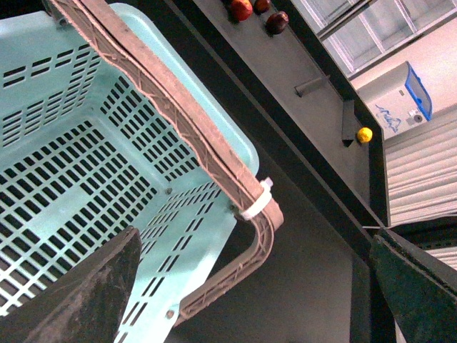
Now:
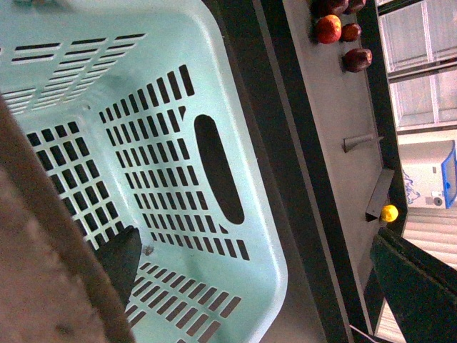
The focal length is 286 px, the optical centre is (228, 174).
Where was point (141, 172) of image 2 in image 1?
[141, 134]
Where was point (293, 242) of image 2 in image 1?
[282, 172]
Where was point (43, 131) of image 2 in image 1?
[71, 130]
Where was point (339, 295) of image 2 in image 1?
[336, 199]
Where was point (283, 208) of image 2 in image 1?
[261, 148]
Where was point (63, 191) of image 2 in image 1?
[98, 163]
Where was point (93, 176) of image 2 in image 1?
[113, 151]
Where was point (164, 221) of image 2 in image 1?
[169, 160]
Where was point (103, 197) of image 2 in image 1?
[124, 163]
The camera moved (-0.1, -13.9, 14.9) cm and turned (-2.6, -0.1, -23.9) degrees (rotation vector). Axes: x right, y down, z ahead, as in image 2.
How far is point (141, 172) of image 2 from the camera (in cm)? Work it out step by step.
Same point in image 1: (141, 134)
Lens distortion: small
Without the rotation = (141, 134) rotated by (2.6, 0.1, 23.9) degrees = (167, 89)
Parallax in y = 89 - 172 = -83 px
Pixels from centre = 89 - 174 = -85 px
Depth = (focal length × move down - pixels from centre × move ahead) / parallax = (286 × (-13.9) - (-85) × 14.9) / (-83) = (-3975.4 - (-1266.5)) / (-83) = -2708.9 / (-83) = 32.6 cm
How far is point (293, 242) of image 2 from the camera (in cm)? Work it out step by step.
Same point in image 1: (282, 172)
Lens distortion: small
Without the rotation = (282, 172) rotated by (2.6, 0.1, 23.9) degrees = (281, 182)
Parallax in y = 182 - 242 = -60 px
Pixels from centre = 182 - 174 = 8 px
Depth = (focal length × move down - pixels from centre × move ahead) / parallax = (286 × (-13.9) - 8 × 14.9) / (-60) = (-3975.4 - 119.2) / (-60) = -4094.6 / (-60) = 68.2 cm
